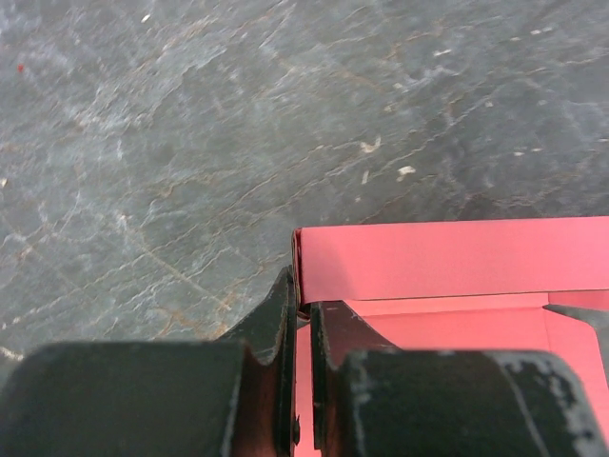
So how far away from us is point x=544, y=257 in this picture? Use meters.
about 0.108 meters

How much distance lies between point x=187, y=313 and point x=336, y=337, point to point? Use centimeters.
about 13.8 centimeters

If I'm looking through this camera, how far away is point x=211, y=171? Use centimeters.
about 21.0 centimeters

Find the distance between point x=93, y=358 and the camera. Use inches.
about 1.3 inches

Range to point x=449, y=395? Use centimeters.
about 3.1 centimeters

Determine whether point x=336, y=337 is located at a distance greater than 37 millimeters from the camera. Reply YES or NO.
YES

